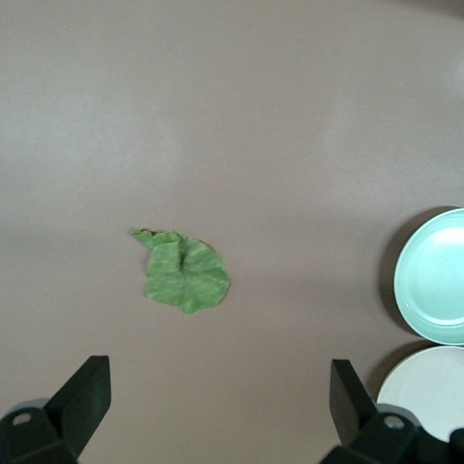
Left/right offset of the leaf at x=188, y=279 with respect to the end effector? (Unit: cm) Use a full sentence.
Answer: To line the gripper up with the leaf at x=188, y=279, it needs to move 7 cm left.
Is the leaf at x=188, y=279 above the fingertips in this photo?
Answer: Yes.
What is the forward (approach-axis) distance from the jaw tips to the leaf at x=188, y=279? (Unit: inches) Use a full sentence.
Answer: The leaf at x=188, y=279 lies ahead of the gripper tips, along the gripper axis, by 14 in.
